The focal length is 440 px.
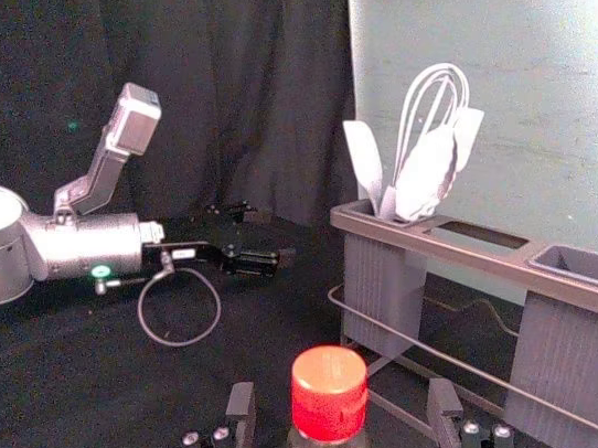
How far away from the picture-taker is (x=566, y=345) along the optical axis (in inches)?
9.87

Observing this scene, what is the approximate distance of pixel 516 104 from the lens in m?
0.758

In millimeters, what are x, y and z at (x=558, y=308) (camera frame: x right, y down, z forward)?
(153, 50, 249)

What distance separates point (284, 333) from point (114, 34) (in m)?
0.602

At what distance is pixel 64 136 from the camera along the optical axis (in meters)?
0.755

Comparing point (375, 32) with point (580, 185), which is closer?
point (580, 185)

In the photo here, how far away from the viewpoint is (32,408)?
38.8 centimetres

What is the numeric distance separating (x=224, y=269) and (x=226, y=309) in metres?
0.095

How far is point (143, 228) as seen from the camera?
420 mm

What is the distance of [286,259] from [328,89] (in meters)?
0.602

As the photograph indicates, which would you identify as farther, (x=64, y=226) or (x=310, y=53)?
(x=310, y=53)

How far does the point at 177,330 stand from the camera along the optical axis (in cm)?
48.5

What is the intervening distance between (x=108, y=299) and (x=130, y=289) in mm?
28

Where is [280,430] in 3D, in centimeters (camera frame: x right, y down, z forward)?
(-1.5, 17.3, 35.8)

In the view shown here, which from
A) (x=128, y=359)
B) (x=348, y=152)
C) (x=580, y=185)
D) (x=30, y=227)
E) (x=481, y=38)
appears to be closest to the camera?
(x=30, y=227)

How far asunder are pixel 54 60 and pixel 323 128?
0.524m

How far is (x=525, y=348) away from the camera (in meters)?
0.271

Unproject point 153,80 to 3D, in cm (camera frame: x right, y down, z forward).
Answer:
(-26.6, -26.5, 81.0)

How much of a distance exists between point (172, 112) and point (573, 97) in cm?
70.3

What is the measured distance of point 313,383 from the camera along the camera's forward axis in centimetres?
16.3

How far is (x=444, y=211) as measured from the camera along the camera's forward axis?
0.918 metres

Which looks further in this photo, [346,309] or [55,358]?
[55,358]

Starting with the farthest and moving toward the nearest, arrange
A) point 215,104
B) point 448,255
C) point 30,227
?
point 215,104 → point 30,227 → point 448,255
